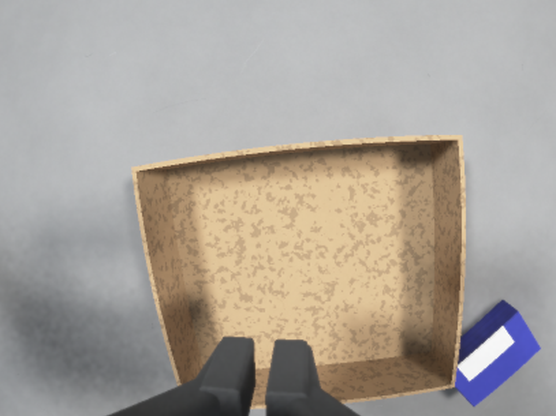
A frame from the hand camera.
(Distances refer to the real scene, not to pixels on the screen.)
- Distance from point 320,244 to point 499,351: 11.9 cm
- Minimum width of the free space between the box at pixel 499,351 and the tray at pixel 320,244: 0.4 cm
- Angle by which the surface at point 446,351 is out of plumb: 0 deg
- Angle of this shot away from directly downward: 8 deg
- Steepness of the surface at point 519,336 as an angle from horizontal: 0 deg
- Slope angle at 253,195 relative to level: 0 deg
